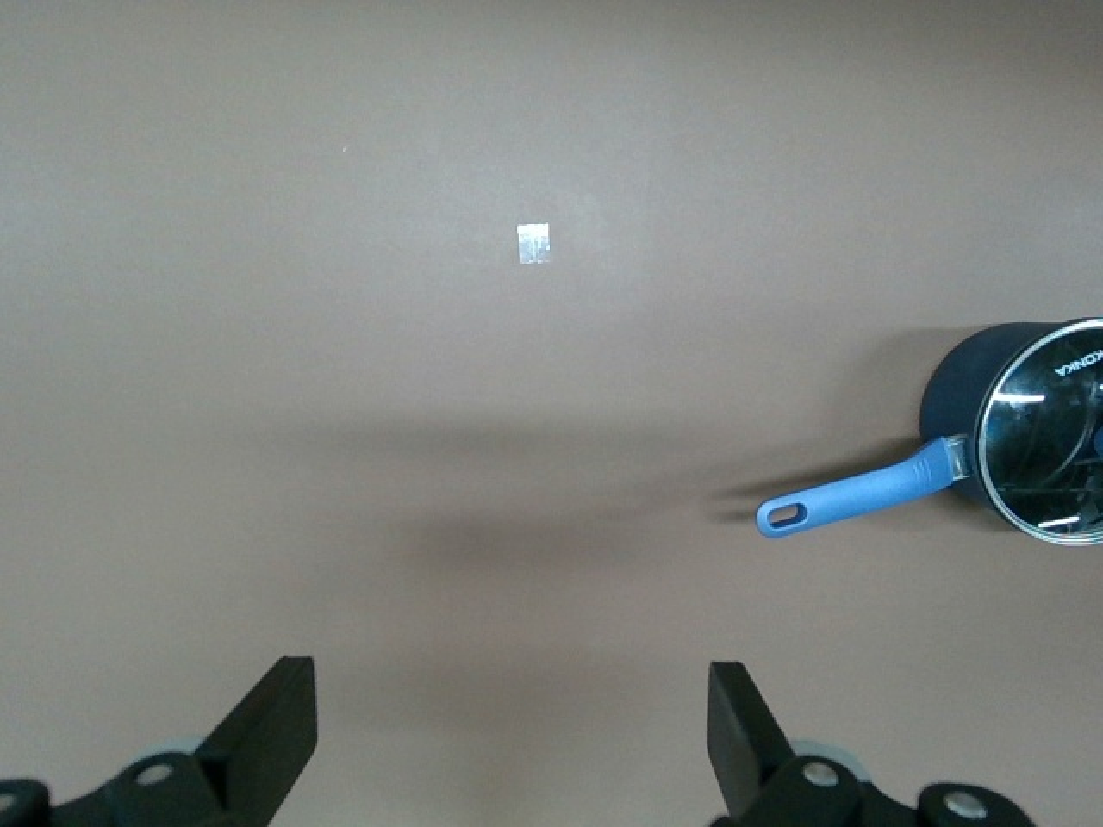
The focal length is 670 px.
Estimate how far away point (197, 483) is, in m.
0.554
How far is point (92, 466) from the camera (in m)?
0.549
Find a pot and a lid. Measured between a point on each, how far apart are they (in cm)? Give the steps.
Pot: pixel (1012, 404), depth ≈ 49.2 cm
Lid: pixel (1040, 447), depth ≈ 50.2 cm
Gap in the image plane ≈ 4.3 cm
Depth gap = 50.2 − 49.2 = 1.0 cm
Straight-line distance = √(gap in the image plane² + depth gap²) = √(4.3² + 1.0²) = 4.4 cm
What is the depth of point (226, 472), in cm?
55.4
